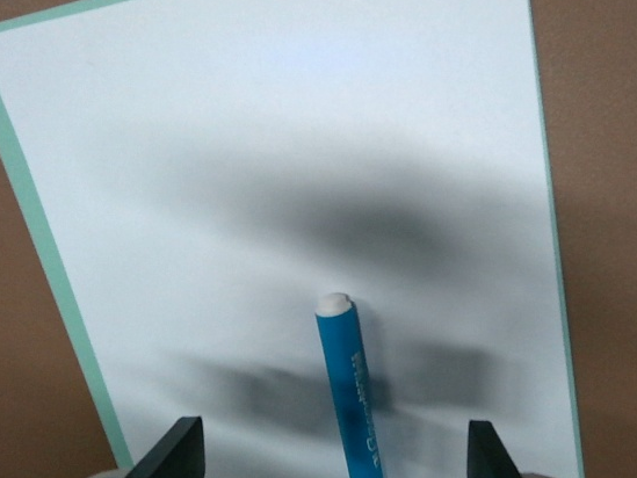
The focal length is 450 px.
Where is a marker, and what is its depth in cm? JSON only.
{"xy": [337, 317], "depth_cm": 18.2}
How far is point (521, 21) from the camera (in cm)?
16.4
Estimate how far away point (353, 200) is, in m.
0.18
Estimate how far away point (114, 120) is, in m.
0.18
